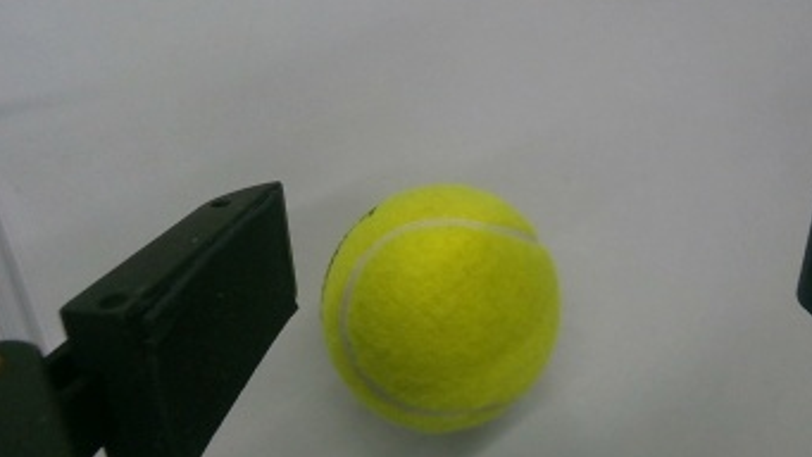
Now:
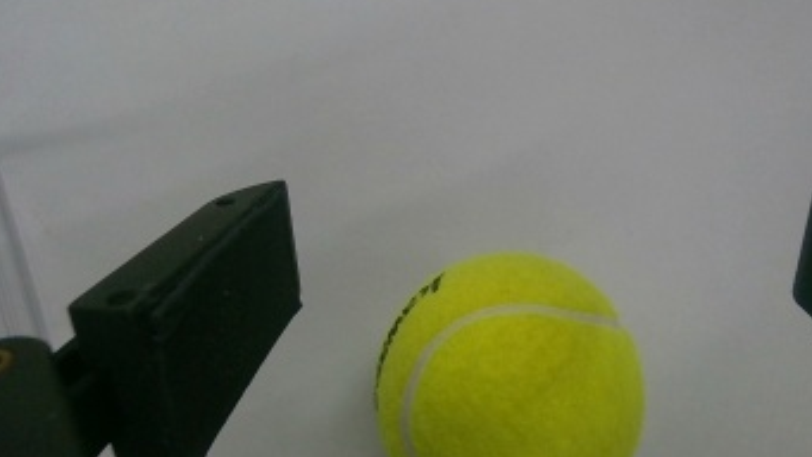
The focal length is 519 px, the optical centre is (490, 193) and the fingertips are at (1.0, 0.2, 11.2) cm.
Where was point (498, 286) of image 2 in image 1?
[423, 205]
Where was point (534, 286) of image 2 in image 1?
[455, 205]
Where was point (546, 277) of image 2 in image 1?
[467, 198]
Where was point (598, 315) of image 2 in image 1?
[514, 229]
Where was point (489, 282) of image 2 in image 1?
[415, 202]
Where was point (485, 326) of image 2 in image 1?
[410, 236]
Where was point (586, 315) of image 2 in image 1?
[502, 228]
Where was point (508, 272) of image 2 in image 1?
[433, 195]
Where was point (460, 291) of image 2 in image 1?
[391, 212]
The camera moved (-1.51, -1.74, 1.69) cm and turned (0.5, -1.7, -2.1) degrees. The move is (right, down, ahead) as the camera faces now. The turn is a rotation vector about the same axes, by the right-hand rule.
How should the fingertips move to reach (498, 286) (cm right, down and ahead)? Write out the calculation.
Match in image 1: (423, 205)
Lens distortion: small
With the camera's turn undone = (423, 205) rotated by (-0.5, 1.7, 2.1) degrees = (438, 207)
Parallax in y = 207 − 286 = -79 px
Pixels from centre = 207 − 193 = 14 px
Depth = (focal length × move down − pixels from centre × move ahead) ÷ parallax = (519 × (-1.74) − 14 × 1.69) ÷ (-79) = (-903.06 − 23.66) ÷ (-79) = -926.72 ÷ (-79) = 11.7 cm
Right of the camera = (x − centre x) × depth ÷ focal length = (498 − 490) × 11.7 ÷ 519 = 0.2 cm
Down from the camera = (y − centre y) × depth ÷ focal length = (286 − 193) × 11.7 ÷ 519 = 2.1 cm
From the fingertips = (right, down, depth) − fingertips = (0.2, 2.1, 11.7) − (1.0, 0.2, 11.2) = (-0.8, 1.9, 0.5) cm
Would the fingertips close on that exact spot? no
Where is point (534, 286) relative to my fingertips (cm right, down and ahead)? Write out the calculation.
Match in image 1: (455, 205)
Lens distortion: small
With the camera's turn undone = (455, 205) rotated by (-0.5, 1.7, 2.1) degrees = (470, 209)
Parallax in y = 209 − 286 = -77 px
Pixels from centre = 209 − 193 = 16 px
Depth = (focal length × move down − pixels from centre × move ahead) ÷ parallax = (519 × (-1.74) − 16 × 1.69) ÷ (-77) = (-903.06 − 27.04) ÷ (-77) = -930.1 ÷ (-77) = 12.1 cm
Right of the camera = (x − centre x) × depth ÷ focal length = (534 − 490) × 12.1 ÷ 519 = 1.0 cm
Down from the camera = (y − centre y) × depth ÷ focal length = (286 − 193) × 12.1 ÷ 519 = 2.2 cm
From the fingertips = (right, down, depth) − fingertips = (1.0, 2.2, 12.1) − (1.0, 0.2, 11.2) = (0.0, 2.0, 0.9) cm
Would the fingertips close on that exact spot? no
